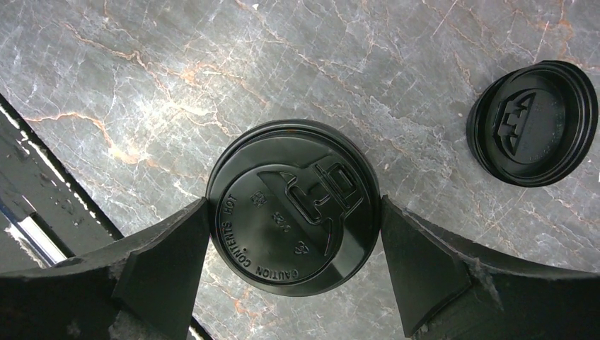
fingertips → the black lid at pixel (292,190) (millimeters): 13
